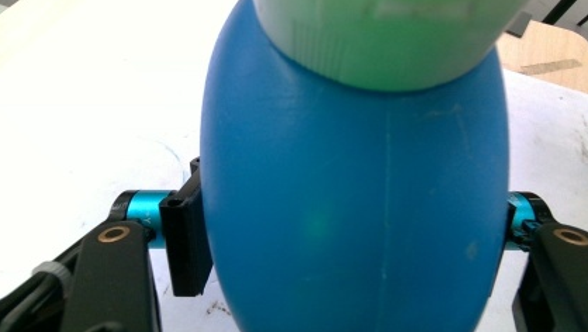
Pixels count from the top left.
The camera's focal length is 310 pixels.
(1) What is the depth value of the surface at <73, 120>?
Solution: I'd estimate 24.0cm.
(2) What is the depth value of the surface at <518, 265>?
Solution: I'd estimate 19.9cm.
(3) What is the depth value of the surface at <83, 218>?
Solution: I'd estimate 20.3cm.
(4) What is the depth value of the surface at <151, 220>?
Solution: I'd estimate 8.2cm.
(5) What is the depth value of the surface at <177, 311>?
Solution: I'd estimate 17.9cm.
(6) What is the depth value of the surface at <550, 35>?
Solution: I'd estimate 32.0cm.
